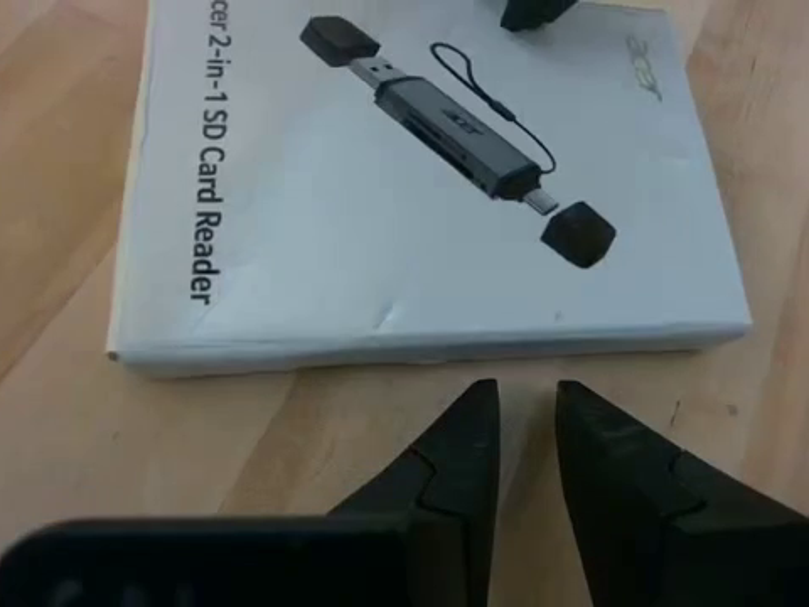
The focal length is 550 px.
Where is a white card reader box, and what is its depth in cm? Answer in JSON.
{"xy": [423, 186], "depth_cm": 10.4}
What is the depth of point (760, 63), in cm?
14.7
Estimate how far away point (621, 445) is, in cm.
7.6
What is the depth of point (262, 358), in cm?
9.1
